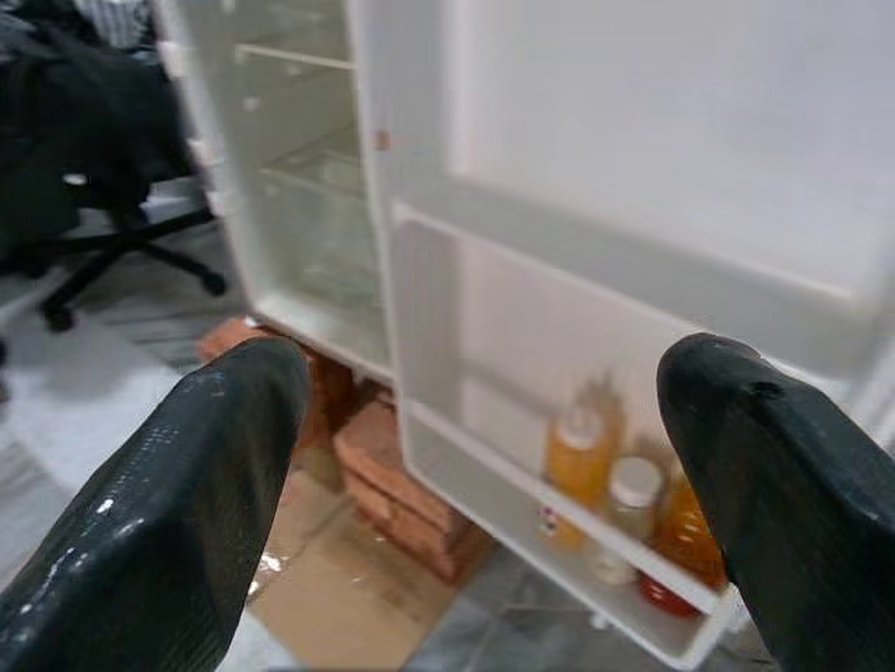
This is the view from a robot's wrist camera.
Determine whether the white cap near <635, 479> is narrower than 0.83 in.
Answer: No
